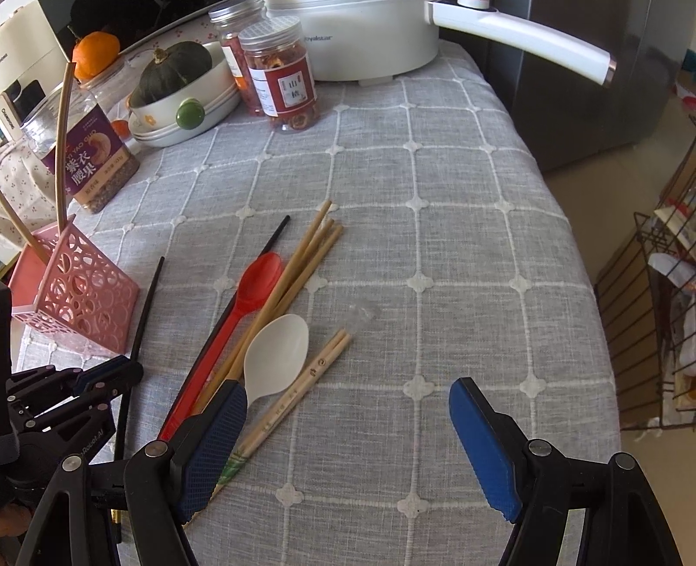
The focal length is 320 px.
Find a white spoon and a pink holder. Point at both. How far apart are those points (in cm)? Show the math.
White spoon: pixel (276, 354), depth ≈ 19.5 cm
Pink holder: pixel (78, 299), depth ≈ 16.9 cm
Gap across the image ≈ 15.3 cm
Depth gap = 19.5 - 16.9 = 2.6 cm
Straight-line distance = √(gap across the image² + depth gap²) = √(15.3² + 2.6²) = 15.5 cm
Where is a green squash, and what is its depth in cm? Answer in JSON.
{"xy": [175, 67], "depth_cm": 26.2}
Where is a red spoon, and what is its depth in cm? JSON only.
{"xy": [262, 276], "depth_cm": 22.1}
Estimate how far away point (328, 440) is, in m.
0.175
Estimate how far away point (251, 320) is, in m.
0.213
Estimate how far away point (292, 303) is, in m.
0.219
